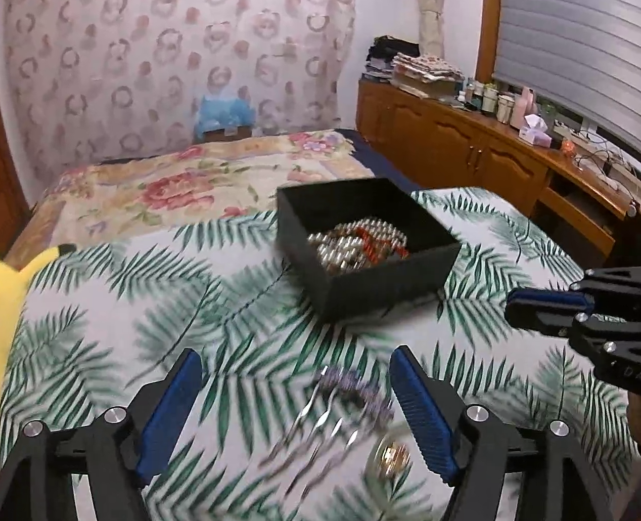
Q: How far into the scene is the flowered bed at (195,190), counting from the camera?
A) 98.7 centimeters B) 198.2 centimeters C) 49.2 centimeters
A: A
Q: Which is more close to camera, the blue plush at (224,114) or pixel (203,249)?
A) the blue plush at (224,114) B) pixel (203,249)
A: B
Q: i need the depth for the wooden sideboard at (499,164)
A) 60.4 centimeters B) 121.0 centimeters
A: B
Q: Determine whether the black open box at (377,275) is positioned at a distance of less than 40 centimeters from the camera.
A) Yes B) No
A: A
Q: Estimate the distance from the camera to pixel (448,68).
A) 148.2 centimeters B) 647.7 centimeters C) 309.8 centimeters D) 1354.1 centimeters
A: A
Q: Estimate how far from the lens pixel (169,158) is.
A) 179.9 centimeters B) 52.1 centimeters C) 119.0 centimeters D) 78.8 centimeters
A: C
Q: How far into the scene is pixel (419,160), counting from the camera?
A) 36.8 centimeters B) 171.8 centimeters C) 102.8 centimeters D) 61.5 centimeters
A: B
Q: Camera-to-pixel (280,215) range?
A) 121.3 centimeters B) 14.3 centimeters C) 29.2 centimeters D) 59.5 centimeters
A: C
